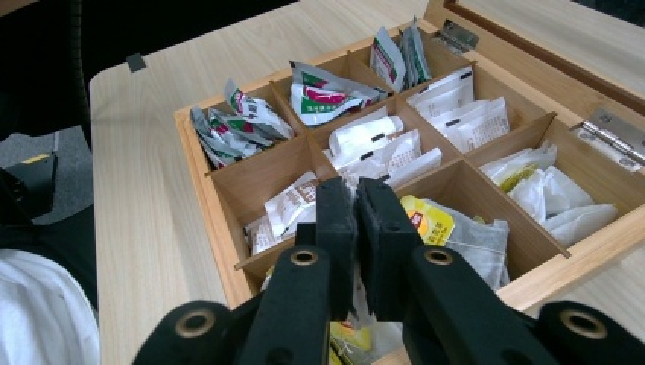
I'd like the distance from the camera to the surface at <388, 333>. Round it.
=> ~15 centimetres
Could you figure out which of the surface at <154, 236> and the yellow tea bag at <429, 221> is farther away?
=> the surface at <154, 236>
Give me the depth of the surface at <572, 108>. Round it.
=> ~20 centimetres
Find the distance between the surface at <390, 222> and the camera. Round it.
=> ~8 centimetres
